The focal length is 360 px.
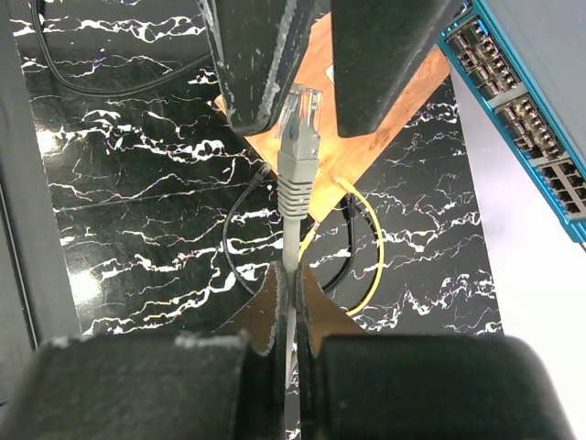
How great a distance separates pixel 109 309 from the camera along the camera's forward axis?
397 mm

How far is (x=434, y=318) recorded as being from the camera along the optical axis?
633 mm

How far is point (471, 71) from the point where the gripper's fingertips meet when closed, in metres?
0.23

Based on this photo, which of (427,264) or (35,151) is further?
(427,264)

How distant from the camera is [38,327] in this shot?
36.6 cm

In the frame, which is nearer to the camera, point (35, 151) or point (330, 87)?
point (35, 151)

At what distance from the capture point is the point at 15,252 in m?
0.36

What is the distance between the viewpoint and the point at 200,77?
47.0 centimetres

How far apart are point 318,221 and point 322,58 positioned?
25.2 cm

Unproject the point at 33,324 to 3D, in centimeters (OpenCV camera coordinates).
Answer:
(-27.1, 10.3, 36.4)

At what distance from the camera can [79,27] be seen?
40.6 centimetres

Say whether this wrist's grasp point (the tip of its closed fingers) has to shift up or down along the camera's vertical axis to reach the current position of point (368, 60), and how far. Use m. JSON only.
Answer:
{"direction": "up", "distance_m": 0.066}

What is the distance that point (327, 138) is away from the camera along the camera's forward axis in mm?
540

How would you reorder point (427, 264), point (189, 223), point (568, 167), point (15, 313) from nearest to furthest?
point (568, 167) < point (15, 313) < point (189, 223) < point (427, 264)

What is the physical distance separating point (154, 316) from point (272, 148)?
0.862 feet

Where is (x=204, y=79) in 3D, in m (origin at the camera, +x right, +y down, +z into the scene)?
(-0.121, -0.191, 0.471)

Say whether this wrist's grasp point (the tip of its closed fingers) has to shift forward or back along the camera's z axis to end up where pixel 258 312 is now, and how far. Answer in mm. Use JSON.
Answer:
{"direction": "back", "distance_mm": 57}

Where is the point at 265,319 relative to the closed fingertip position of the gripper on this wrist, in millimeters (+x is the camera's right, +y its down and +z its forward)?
(-6, 4, -61)

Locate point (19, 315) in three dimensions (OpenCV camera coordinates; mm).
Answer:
(-280, 93, 359)

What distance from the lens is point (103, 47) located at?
1.367 feet

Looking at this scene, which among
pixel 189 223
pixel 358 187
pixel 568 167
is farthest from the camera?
pixel 358 187

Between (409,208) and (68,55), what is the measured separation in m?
0.53

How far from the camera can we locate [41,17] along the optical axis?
0.39 metres

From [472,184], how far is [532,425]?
2.513 feet

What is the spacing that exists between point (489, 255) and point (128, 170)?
0.67 meters

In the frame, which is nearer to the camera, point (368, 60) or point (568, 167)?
point (368, 60)

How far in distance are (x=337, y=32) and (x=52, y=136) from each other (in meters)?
0.40
